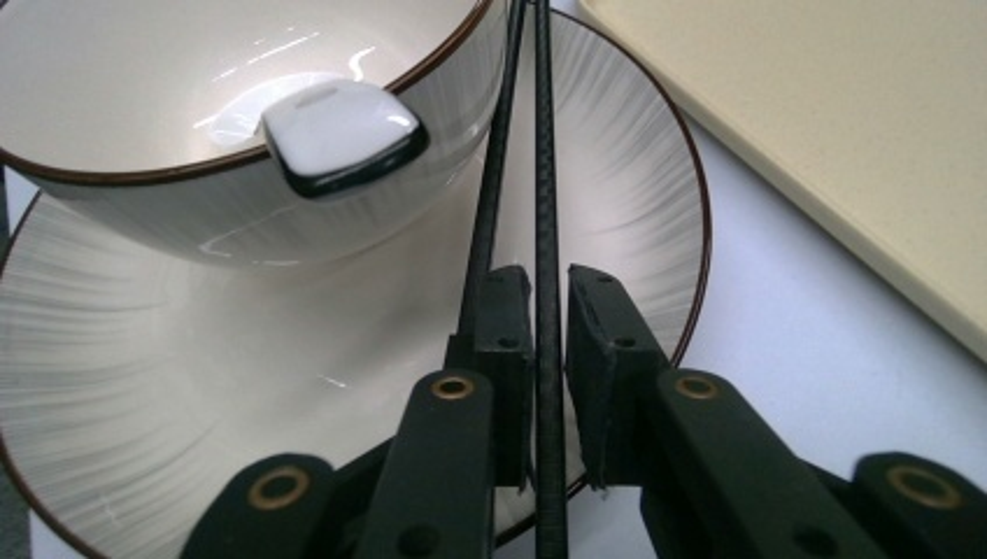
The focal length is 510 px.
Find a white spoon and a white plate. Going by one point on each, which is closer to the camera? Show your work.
White spoon: pixel (338, 133), depth ~ 6.0 cm
White plate: pixel (606, 199), depth ~ 14.7 cm
Comparison: 6.0 < 14.7
Answer: white spoon
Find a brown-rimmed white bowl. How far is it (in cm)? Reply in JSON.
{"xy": [150, 71], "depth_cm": 13.4}
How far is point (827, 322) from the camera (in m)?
0.132
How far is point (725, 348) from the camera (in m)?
0.131
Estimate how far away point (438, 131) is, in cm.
9.9
